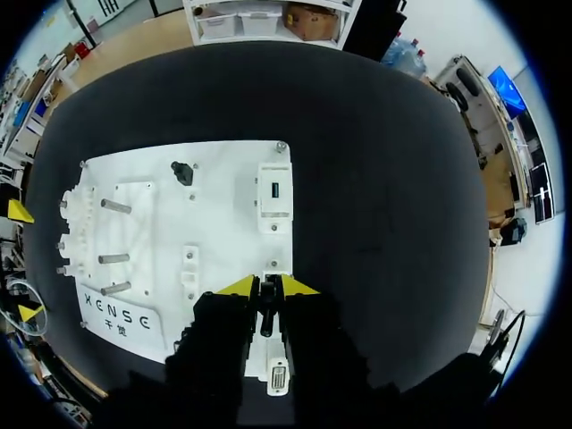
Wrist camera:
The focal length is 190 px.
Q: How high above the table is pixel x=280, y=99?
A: about 0 cm
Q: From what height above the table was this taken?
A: about 18 cm
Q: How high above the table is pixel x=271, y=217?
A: about 3 cm
